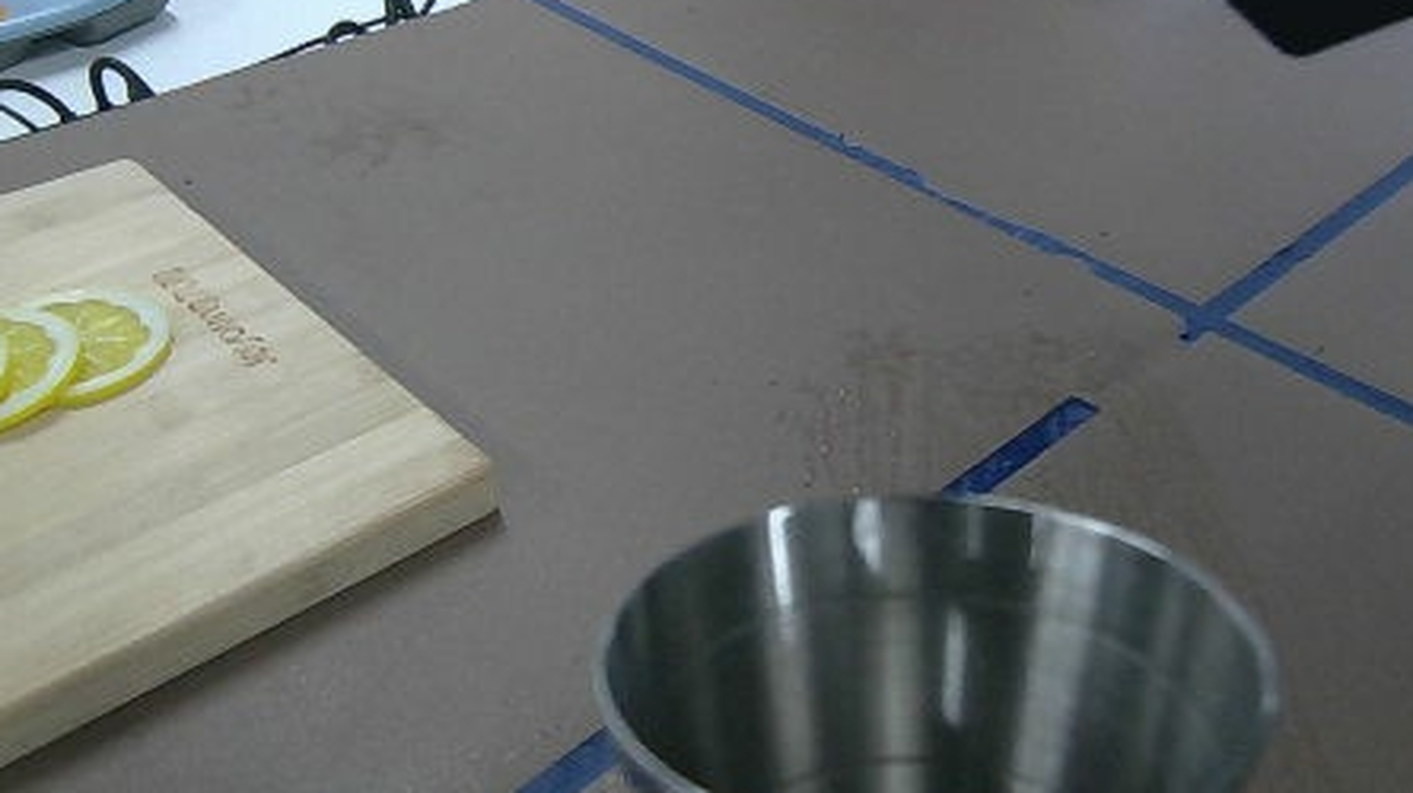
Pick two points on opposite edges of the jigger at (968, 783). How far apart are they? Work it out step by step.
True size: about 4.2 cm
Edges: (631, 783), (1252, 783)
Apparent size = 1252 - 631 = 621 px
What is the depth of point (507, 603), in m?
0.391
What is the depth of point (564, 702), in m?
0.364
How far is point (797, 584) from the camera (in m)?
0.137
